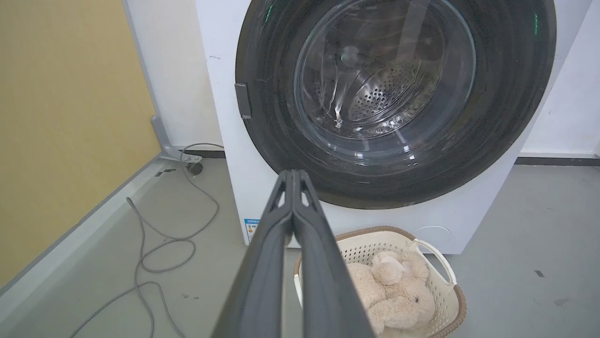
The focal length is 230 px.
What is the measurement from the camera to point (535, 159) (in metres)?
1.001

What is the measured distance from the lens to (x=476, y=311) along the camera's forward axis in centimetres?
52.6

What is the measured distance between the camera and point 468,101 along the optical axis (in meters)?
0.387

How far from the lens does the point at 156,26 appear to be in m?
0.876

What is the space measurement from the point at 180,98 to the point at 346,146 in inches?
33.79

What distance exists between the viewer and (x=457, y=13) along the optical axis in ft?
1.098

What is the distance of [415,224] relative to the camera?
56.9 centimetres

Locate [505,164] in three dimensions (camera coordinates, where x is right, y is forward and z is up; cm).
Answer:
(42.7, 45.7, -0.2)

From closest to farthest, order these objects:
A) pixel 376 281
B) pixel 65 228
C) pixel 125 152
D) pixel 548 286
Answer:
1. pixel 376 281
2. pixel 548 286
3. pixel 65 228
4. pixel 125 152

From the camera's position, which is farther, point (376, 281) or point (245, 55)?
point (376, 281)

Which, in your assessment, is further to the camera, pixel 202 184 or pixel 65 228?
pixel 202 184

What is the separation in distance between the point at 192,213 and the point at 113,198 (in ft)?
1.024

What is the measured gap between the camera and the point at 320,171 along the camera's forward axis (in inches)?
18.71

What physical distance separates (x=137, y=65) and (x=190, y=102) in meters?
0.237

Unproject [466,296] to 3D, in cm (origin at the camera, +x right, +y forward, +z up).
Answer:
(42.3, 55.7, -33.6)

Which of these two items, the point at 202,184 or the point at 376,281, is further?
the point at 202,184

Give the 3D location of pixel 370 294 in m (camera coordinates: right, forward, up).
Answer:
(0.144, 0.455, -0.263)

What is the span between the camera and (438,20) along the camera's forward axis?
1.162ft

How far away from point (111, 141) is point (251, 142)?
67.8 cm

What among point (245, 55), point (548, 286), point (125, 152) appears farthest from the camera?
point (125, 152)

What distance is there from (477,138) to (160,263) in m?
0.850

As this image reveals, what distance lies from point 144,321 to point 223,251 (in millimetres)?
246

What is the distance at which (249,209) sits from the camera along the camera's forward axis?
1.934 feet
